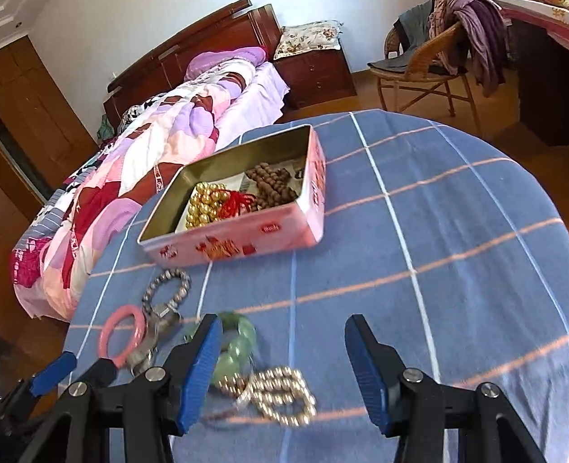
Prompt: What depth does the camera see pixel (x=478, y=158) at? Round it. Reply in plain English.
Response: Around 0.21 m.

Prompt: How much is the distance from pixel (x=205, y=367) to pixel (x=436, y=391)? Round it. Reply in plain English.
Response: About 0.08 m apart.

Prompt: Tell me if pixel (x=282, y=154) is nearer to the camera than 0.6 m. Reply YES or NO.
Response: YES

Prompt: What's the distance to pixel (x=205, y=367) from the camera position? Round it. Reply in plain English.
Response: Depth: 0.09 m.

Prompt: Tell me how far into the scene pixel (x=77, y=335) sits, measured from the camera. Round it. Reply in plain English.
Response: That's 0.27 m.

Prompt: Tell me how far into the scene pixel (x=274, y=199) sits, measured from the camera. Round it. Reply in plain English.
Response: The depth is 0.27 m.

Prompt: Distance from pixel (x=478, y=158) to pixel (x=274, y=199)? Round it. Reply in plain English.
Response: I'd say 0.21 m.

